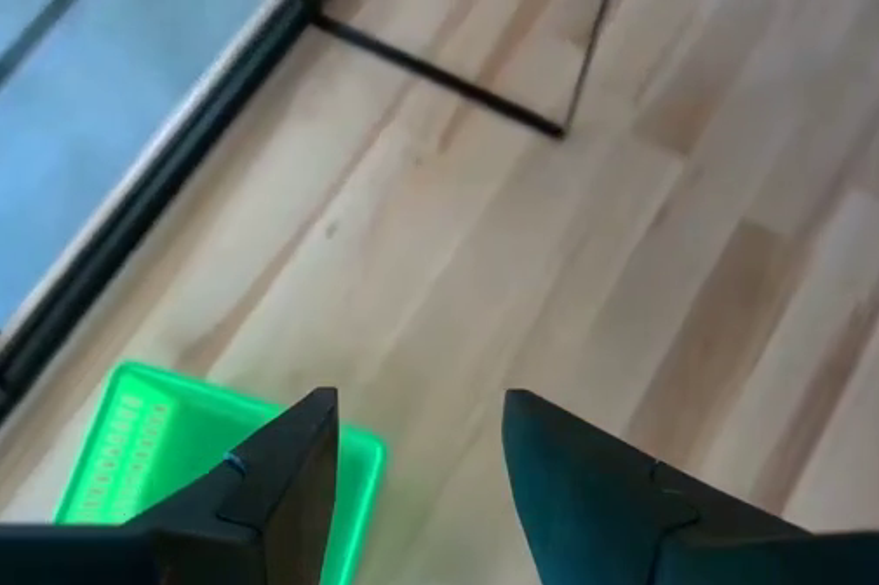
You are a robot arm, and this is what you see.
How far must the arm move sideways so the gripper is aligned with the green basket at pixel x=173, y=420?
136 mm left.
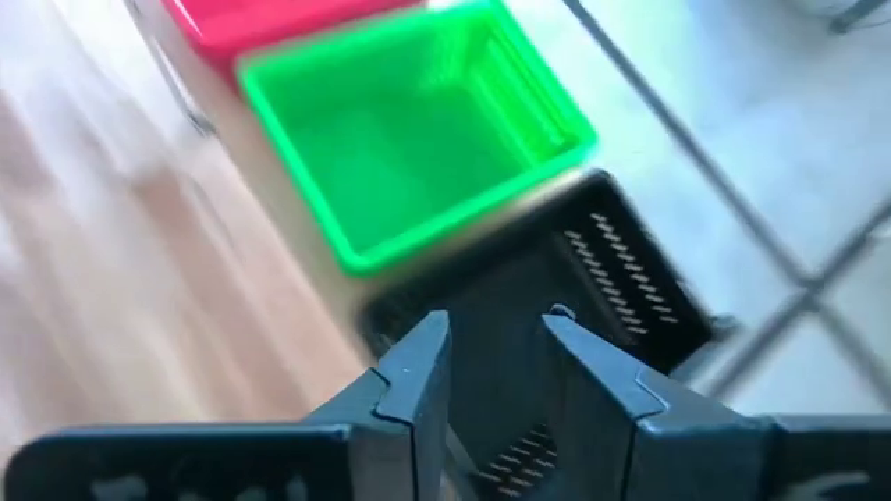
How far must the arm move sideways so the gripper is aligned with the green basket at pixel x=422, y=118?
33 mm left.
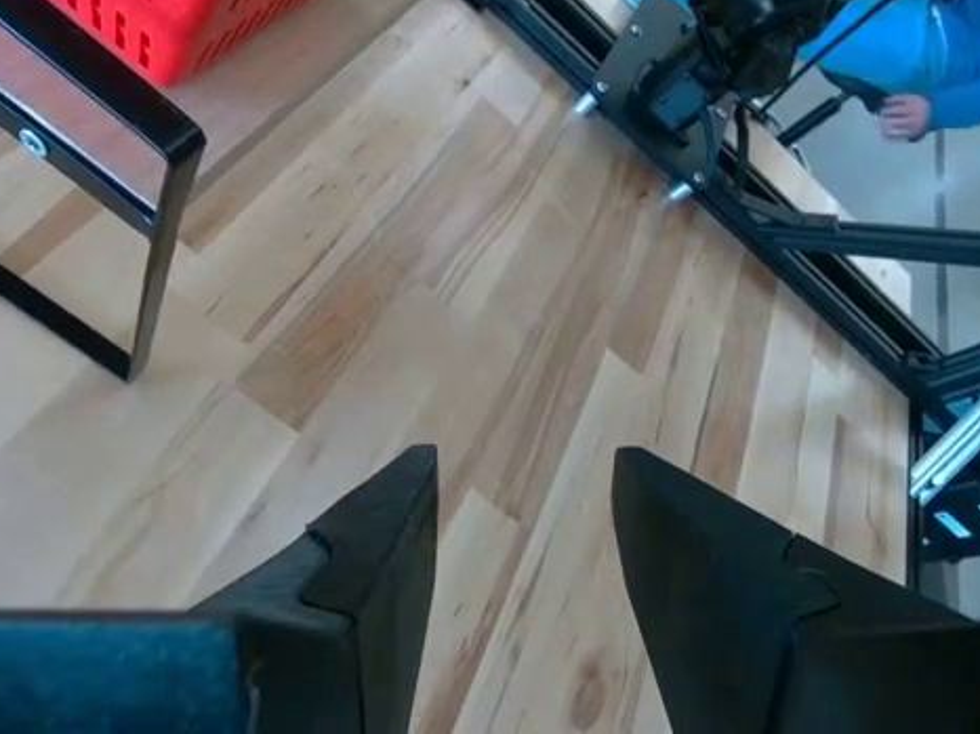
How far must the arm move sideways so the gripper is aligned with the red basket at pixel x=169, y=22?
83 mm left.
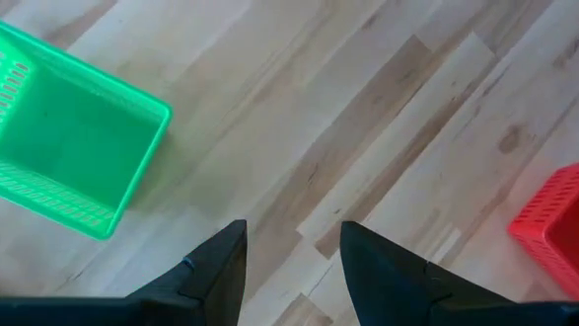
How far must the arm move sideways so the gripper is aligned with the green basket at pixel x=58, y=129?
201 mm left.
